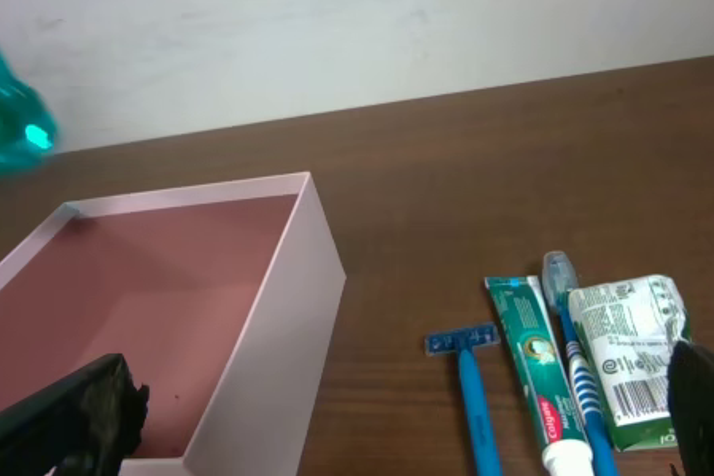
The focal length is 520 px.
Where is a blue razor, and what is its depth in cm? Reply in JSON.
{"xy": [446, 343], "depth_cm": 30.1}
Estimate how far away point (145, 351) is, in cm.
36.0
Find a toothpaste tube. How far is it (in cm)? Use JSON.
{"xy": [566, 456], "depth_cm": 21.9}
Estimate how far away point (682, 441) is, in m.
0.082
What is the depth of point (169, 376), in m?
0.334
